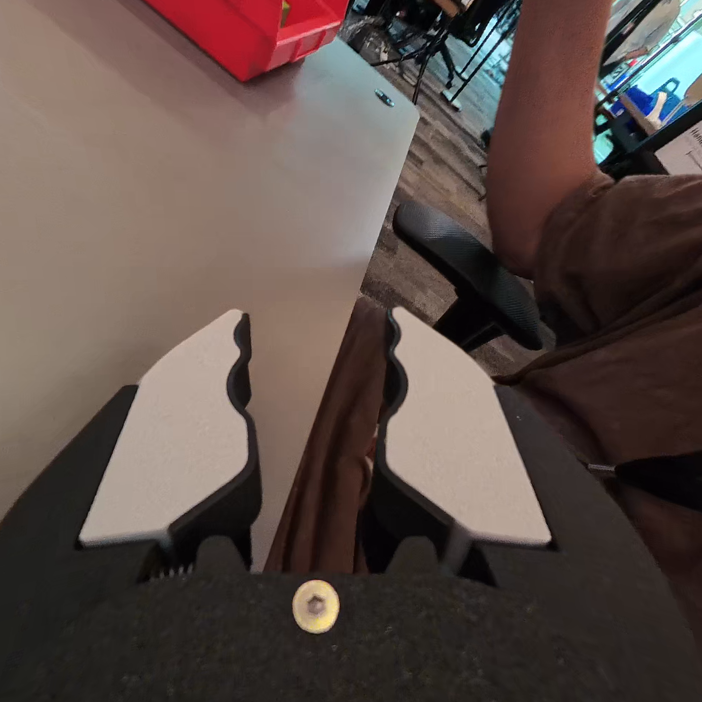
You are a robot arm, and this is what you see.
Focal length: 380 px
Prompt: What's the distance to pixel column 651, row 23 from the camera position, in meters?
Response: around 3.276 meters

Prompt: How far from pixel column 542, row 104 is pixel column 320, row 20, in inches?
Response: around 10.5 inches

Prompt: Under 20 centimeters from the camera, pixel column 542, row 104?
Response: no

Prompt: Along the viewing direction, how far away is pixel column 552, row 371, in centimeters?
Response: around 35.5 centimeters

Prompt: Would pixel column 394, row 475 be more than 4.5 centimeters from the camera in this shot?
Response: yes

